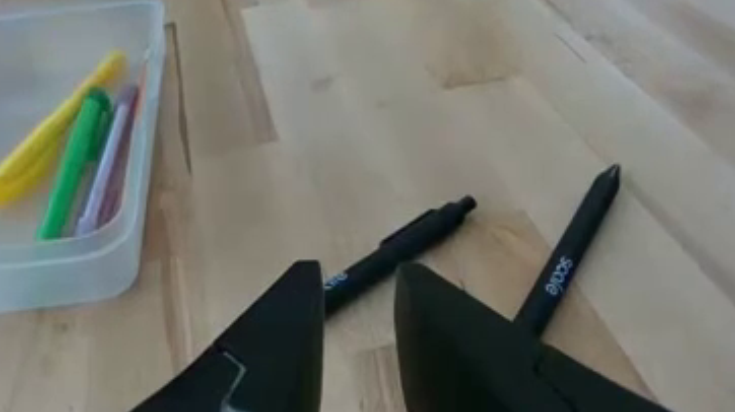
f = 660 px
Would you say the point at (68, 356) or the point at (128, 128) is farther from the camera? the point at (128, 128)
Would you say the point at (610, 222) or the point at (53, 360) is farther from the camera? the point at (610, 222)
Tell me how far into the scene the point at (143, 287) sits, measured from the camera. 0.260 m
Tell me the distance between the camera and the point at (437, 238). 0.270 m
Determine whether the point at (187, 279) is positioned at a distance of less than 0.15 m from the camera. no
